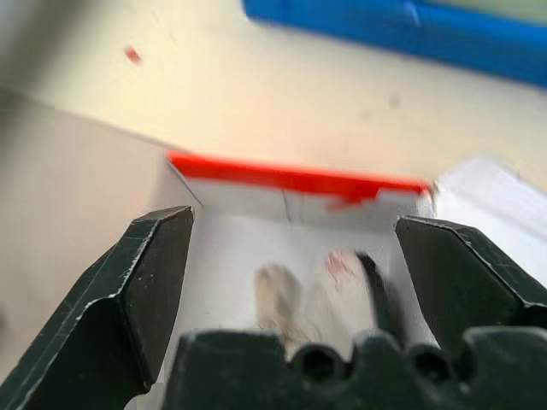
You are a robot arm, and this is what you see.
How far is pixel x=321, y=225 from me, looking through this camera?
roughly 0.248 m
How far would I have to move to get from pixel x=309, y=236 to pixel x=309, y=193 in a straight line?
roughly 0.052 m
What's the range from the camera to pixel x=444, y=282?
roughly 0.079 m
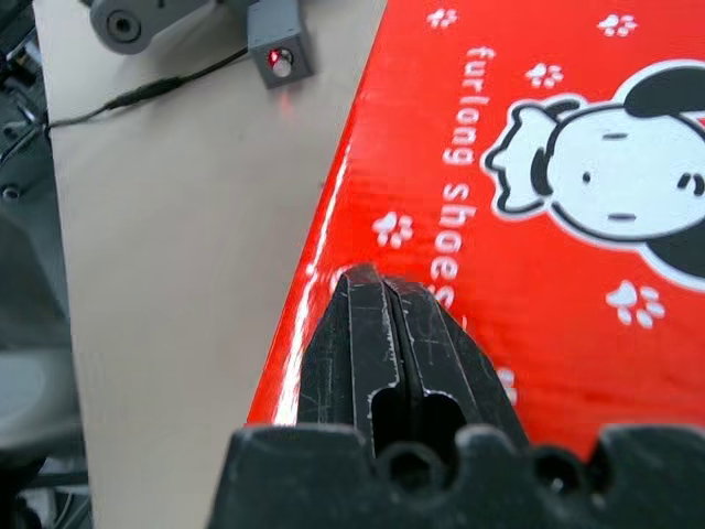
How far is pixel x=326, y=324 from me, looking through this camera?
roughly 0.076 m
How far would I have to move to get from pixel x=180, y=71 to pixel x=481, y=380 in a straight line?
roughly 0.375 m
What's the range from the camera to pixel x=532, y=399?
roughly 0.086 m
